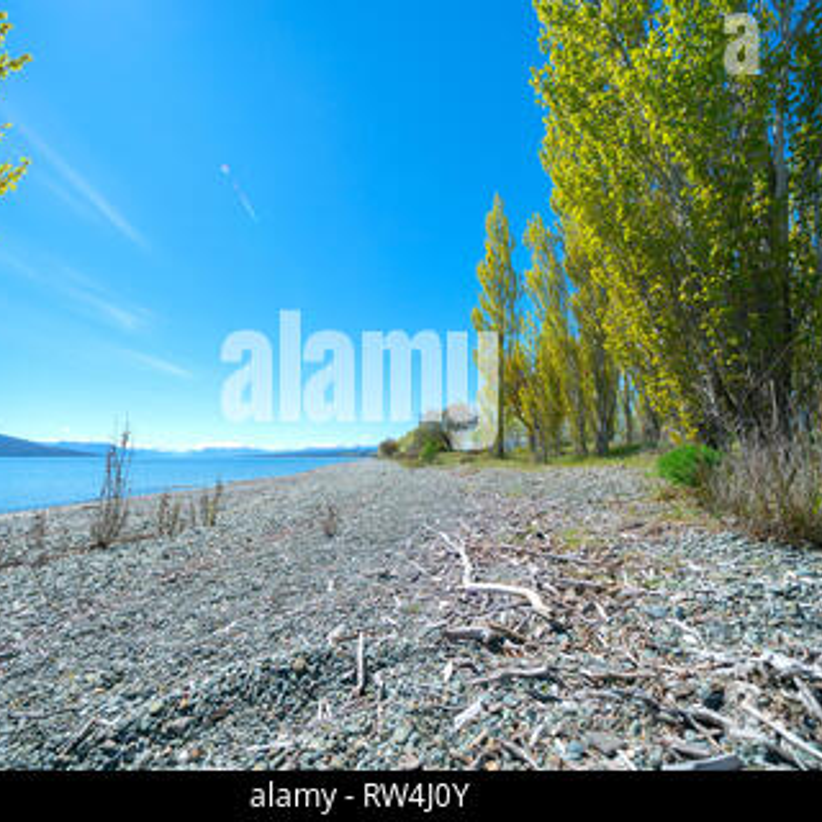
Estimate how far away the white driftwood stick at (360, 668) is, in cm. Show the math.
Edges: (360, 632), (360, 695)
Real span ≈ 34.7 cm
Span in pixels = 695 − 632 = 63 px
Focal length ≈ 380 px
Depth = focal length × real span / span in pixels = 380 × 34.7 / 63 = 209.3 cm
